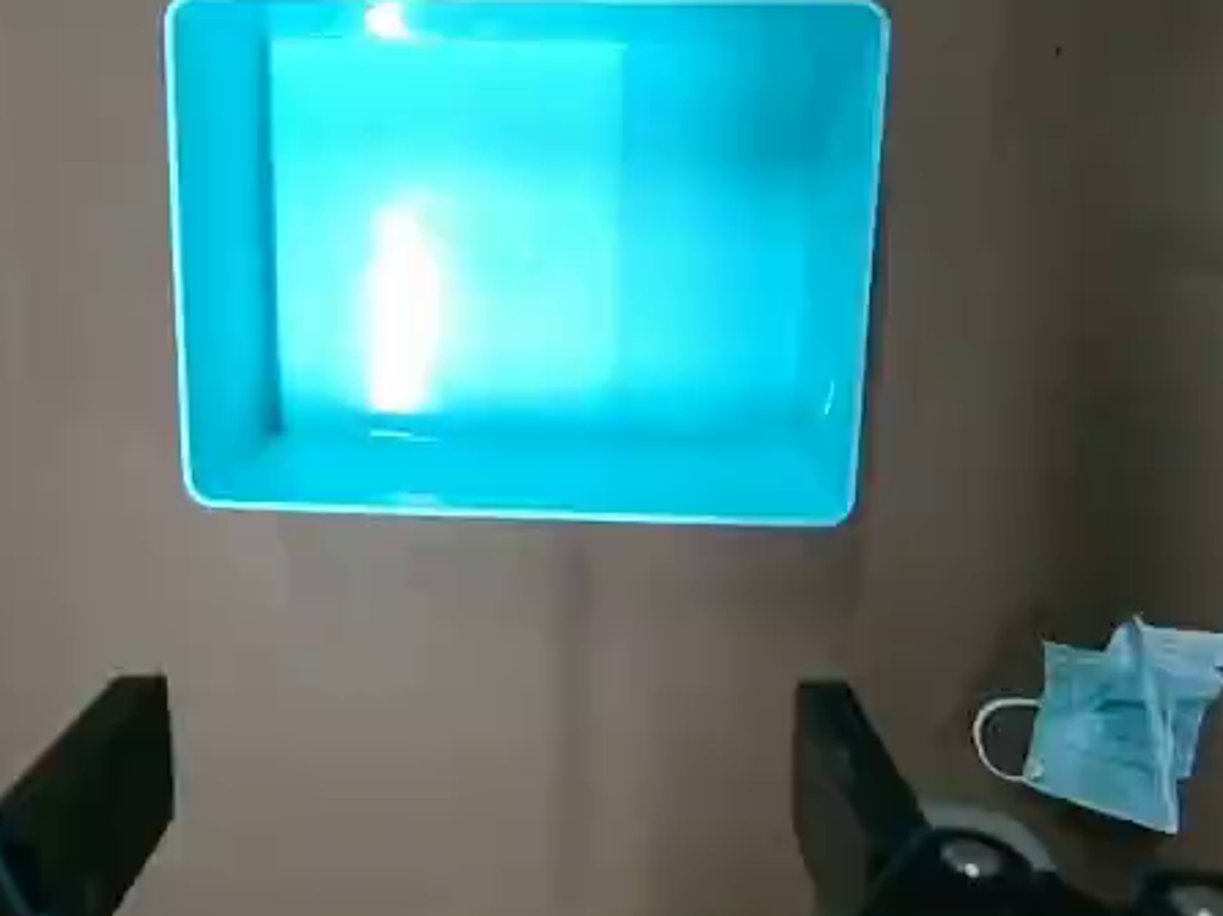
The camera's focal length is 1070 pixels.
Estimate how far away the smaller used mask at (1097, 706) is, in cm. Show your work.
Real size ≈ 10.8 cm
Opposite edges: (1067, 799), (1124, 624)
Size in the image = √((1124 − 1067)² + (799 − 624)²) = 184 px
Depth = focal length × real size ÷ size in the image = 1070 × 10.8 ÷ 184 = 62.8 cm
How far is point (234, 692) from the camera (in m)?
0.638
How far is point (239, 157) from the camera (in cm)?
54.8
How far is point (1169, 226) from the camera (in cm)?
56.7
